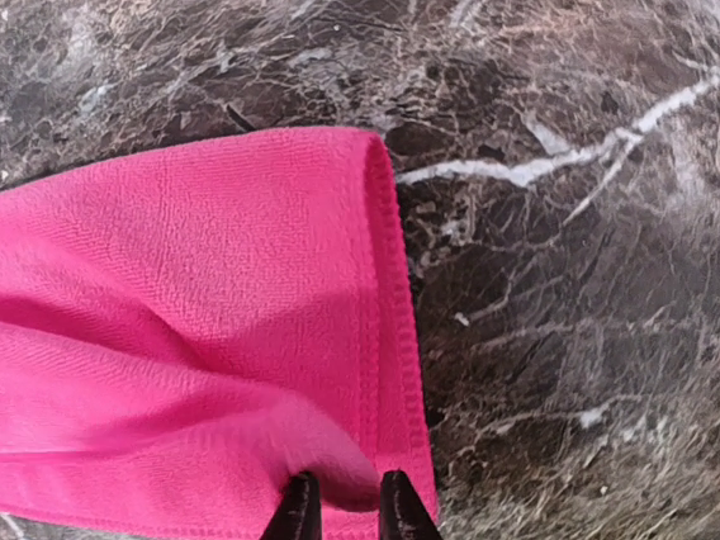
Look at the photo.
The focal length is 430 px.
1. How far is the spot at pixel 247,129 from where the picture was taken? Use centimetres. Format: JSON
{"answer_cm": 14}
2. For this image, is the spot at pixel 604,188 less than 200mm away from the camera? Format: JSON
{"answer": true}
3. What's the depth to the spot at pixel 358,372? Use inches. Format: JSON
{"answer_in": 5}
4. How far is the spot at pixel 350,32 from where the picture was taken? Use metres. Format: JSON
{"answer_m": 0.13}
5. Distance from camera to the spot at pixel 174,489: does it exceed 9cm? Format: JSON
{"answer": true}
